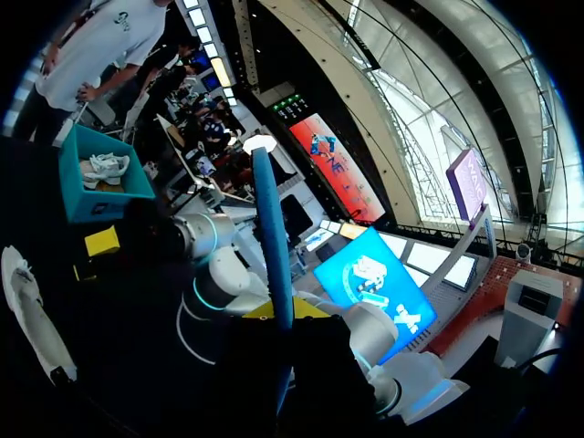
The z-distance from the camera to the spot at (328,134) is 6.5 metres.
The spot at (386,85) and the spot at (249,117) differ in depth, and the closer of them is the spot at (386,85).
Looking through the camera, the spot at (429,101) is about 3.4 metres away.
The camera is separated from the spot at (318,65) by 4.9 metres.
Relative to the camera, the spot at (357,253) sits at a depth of 1.5 metres.
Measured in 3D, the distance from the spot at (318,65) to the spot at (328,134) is 2.7 metres.
